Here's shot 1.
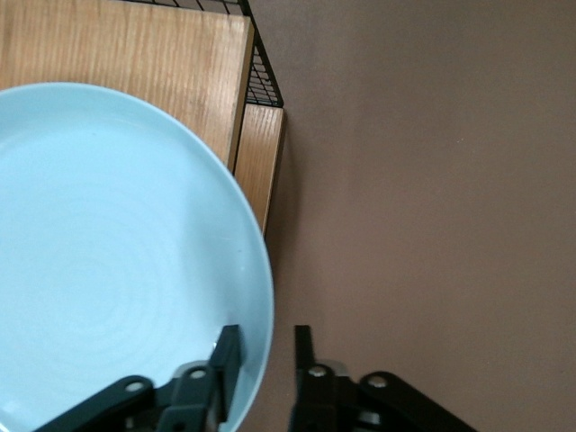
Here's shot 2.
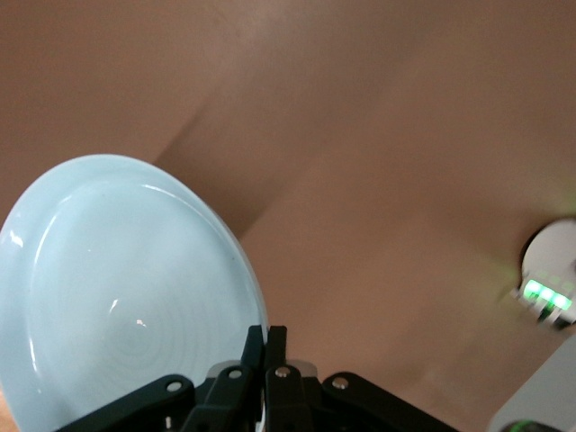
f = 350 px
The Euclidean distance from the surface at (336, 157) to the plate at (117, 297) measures 0.42m.
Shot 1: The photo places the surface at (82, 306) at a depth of 0.16m.
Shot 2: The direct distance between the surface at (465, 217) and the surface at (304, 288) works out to 0.31m.
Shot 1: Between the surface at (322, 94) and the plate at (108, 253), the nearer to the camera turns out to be the plate at (108, 253).
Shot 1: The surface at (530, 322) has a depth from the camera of 0.31m.
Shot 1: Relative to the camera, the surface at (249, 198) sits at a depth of 0.30m.
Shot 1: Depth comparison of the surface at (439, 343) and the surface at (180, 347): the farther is the surface at (439, 343).
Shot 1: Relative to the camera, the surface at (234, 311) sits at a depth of 0.15m.
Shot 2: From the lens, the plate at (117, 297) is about 0.19m away.
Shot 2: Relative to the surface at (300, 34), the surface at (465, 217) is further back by 0.12m.
